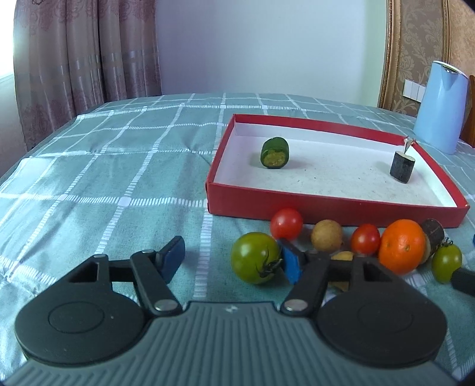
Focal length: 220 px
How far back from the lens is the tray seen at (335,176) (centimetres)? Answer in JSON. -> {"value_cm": 24.7}
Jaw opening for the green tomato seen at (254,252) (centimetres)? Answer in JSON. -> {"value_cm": 3.0}
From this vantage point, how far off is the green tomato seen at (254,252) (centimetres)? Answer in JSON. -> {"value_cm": 12.8}
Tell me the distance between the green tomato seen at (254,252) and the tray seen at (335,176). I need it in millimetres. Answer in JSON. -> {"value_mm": 171}
